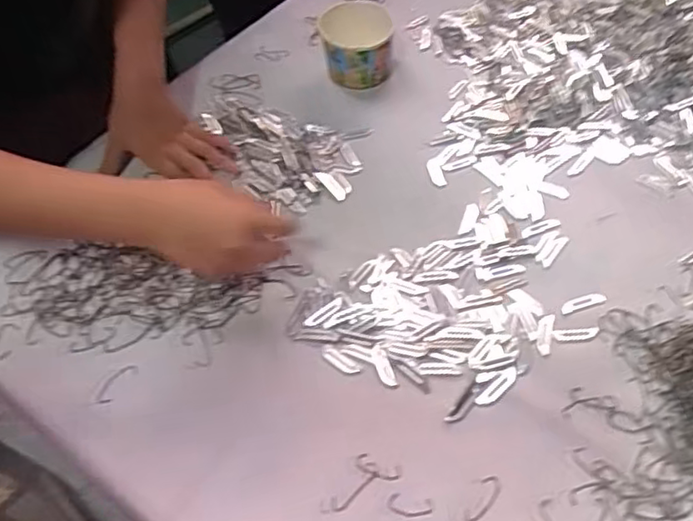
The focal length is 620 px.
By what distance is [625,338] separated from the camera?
0.541 meters

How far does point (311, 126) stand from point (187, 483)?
1.253ft

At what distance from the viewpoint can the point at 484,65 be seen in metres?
0.765

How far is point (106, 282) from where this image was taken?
0.620 meters

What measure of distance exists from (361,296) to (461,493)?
0.191 m

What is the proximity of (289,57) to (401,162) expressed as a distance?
0.235 meters

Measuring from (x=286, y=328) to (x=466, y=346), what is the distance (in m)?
0.161

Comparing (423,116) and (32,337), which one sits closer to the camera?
(32,337)

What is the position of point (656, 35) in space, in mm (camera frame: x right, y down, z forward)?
(401, -291, 740)

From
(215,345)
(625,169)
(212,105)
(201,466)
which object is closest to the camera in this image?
(201,466)

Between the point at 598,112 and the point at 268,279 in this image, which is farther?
the point at 598,112

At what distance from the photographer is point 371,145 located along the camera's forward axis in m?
0.704

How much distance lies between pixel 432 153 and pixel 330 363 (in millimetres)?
268

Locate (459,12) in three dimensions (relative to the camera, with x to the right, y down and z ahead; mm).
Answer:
(158, -348, 835)

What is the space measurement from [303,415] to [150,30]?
44.5 centimetres

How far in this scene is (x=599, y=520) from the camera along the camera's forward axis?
46.3 centimetres

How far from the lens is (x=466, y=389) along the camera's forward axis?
52.6 cm

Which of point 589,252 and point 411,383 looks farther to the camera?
point 589,252

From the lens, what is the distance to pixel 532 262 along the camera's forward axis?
59.5 centimetres

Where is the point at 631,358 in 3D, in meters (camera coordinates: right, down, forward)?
(0.251, 0.086, 0.531)

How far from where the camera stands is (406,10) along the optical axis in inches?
33.14

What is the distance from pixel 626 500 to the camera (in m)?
0.467

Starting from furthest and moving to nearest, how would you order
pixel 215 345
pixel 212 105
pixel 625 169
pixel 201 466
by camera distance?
pixel 212 105, pixel 625 169, pixel 215 345, pixel 201 466
